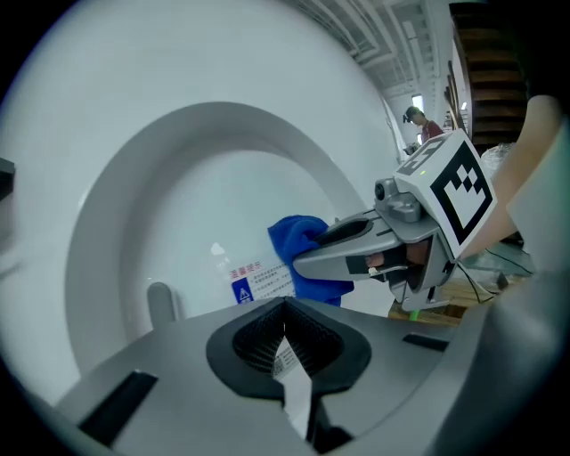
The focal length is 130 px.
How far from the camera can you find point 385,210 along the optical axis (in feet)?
0.360

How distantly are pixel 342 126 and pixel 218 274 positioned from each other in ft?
1.925

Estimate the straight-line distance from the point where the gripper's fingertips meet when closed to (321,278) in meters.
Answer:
0.031

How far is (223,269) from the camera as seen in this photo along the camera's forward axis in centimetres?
11.5

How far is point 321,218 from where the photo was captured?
0.225 metres

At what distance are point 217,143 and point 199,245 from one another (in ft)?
0.379

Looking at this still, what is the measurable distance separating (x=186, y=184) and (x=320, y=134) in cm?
36.7

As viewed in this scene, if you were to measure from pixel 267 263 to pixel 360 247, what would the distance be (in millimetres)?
96

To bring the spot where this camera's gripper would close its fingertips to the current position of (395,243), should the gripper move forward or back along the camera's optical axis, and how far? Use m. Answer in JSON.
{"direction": "back", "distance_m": 0.032}

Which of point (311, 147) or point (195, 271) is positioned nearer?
point (195, 271)

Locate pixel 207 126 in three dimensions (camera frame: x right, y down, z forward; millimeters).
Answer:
(-81, -108, 108)

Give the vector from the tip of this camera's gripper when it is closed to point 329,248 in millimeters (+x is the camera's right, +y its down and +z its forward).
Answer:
(32, -36, 8)

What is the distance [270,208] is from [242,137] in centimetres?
10.4

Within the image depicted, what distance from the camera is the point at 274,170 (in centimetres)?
18.2

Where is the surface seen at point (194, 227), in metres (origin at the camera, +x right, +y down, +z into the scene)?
(-0.080, -0.002, 0.106)

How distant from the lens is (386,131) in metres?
1.018

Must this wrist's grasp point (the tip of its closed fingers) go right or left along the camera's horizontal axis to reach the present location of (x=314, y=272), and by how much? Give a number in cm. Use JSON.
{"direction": "right", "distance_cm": 2.1}

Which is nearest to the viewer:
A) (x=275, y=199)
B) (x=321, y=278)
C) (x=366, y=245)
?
(x=366, y=245)

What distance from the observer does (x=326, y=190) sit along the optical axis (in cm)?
23.9

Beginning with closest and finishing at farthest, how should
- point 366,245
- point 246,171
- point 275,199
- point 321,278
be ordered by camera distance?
point 366,245 < point 321,278 < point 246,171 < point 275,199

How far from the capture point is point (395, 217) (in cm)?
9.0

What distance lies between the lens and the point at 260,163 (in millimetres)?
168

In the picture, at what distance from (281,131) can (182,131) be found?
0.433ft

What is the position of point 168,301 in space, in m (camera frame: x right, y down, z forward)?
(-0.082, 0.051, 0.070)

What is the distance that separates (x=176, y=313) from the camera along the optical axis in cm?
7.9

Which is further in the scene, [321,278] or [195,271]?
[321,278]
